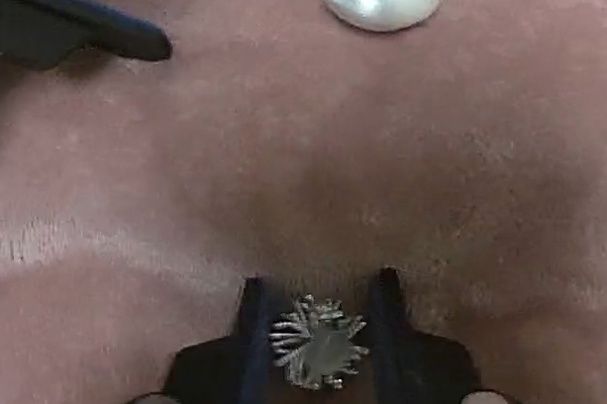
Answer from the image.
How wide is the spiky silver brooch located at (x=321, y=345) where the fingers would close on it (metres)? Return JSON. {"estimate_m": 0.018}
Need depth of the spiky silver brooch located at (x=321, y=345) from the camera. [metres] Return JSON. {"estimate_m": 0.109}
